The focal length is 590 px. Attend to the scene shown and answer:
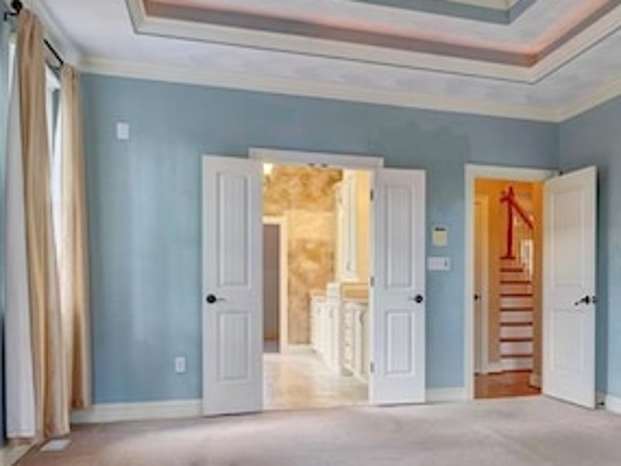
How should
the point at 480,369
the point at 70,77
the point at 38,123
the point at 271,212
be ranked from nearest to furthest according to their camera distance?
1. the point at 38,123
2. the point at 70,77
3. the point at 480,369
4. the point at 271,212

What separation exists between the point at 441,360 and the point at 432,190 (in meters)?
1.59

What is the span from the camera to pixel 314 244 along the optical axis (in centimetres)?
1024

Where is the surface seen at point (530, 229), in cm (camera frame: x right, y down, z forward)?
(313, -5, 797)

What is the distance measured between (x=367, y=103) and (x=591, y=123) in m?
2.05

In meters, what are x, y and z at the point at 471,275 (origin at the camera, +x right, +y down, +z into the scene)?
(1.55, 0.41, 5.44)

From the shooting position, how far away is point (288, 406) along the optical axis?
5323 mm

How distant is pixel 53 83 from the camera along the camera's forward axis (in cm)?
483

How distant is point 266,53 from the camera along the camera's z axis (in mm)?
4768

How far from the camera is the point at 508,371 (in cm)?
714

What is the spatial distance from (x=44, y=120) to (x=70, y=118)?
76cm

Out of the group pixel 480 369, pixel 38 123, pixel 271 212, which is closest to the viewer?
pixel 38 123

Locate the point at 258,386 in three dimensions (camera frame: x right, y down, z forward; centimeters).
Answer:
(-39, 130, 505)

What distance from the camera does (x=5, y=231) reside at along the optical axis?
12.5ft

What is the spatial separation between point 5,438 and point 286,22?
129 inches

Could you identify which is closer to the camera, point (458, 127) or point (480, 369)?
point (458, 127)

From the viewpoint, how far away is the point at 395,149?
5468mm

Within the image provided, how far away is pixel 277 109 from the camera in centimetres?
537

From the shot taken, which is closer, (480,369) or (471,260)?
(471,260)

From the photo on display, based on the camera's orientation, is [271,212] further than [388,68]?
Yes

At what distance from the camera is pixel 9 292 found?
12.3 ft

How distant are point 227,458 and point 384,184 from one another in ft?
8.84

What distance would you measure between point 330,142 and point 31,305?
105 inches
